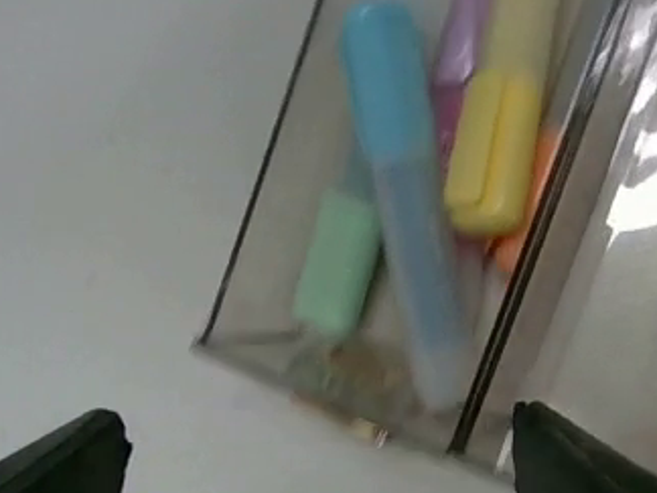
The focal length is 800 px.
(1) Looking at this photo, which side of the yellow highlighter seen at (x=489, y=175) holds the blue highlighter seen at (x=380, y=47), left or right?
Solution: Left
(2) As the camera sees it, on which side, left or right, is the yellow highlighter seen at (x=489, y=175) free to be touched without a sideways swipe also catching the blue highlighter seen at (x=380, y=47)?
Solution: Right
